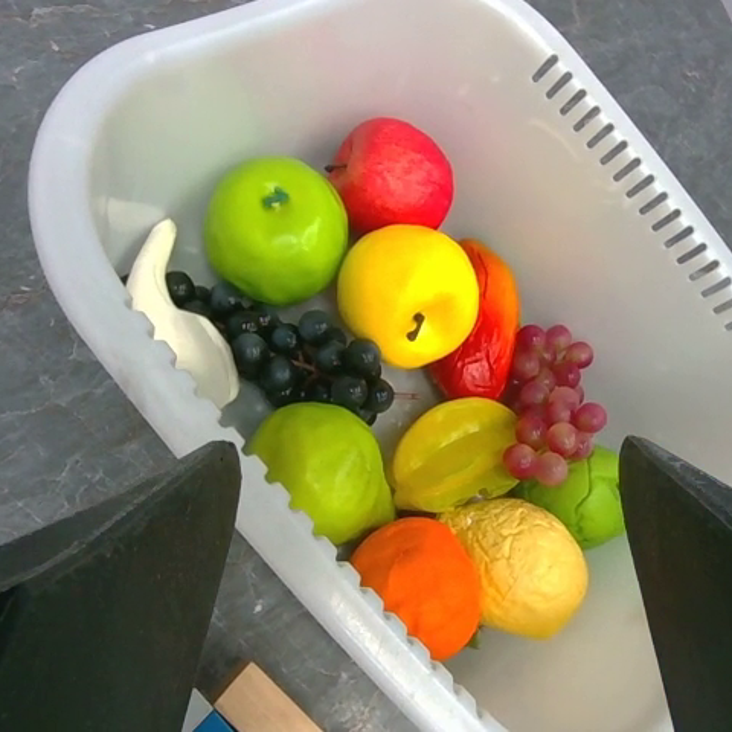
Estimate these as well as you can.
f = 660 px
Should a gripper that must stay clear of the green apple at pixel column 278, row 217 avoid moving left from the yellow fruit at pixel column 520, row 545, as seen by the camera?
Yes
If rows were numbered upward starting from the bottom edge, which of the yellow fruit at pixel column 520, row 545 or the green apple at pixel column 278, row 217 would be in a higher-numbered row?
The green apple
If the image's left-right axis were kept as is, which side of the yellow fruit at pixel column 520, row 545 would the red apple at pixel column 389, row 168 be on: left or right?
Left
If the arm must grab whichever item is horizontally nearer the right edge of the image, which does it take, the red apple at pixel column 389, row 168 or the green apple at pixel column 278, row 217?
The red apple
